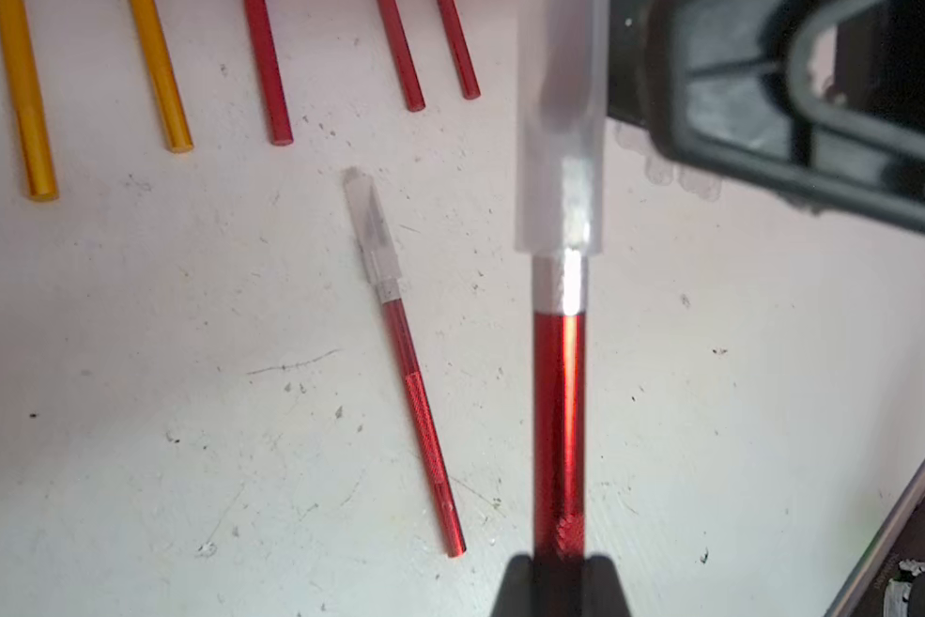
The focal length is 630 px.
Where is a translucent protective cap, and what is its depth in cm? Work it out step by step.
Position in the image: (358, 187)
Endpoints: (356, 168), (390, 301)
Size in the image = sqrt((390 - 356)**2 + (301 - 168)**2) = 137 px
Real size ~ 5.1 cm
Depth = focal length * real size / size in the image = 630 * 5.1 / 137 = 23.5 cm
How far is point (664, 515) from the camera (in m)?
0.305
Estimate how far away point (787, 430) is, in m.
0.373
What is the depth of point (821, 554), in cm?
36.3
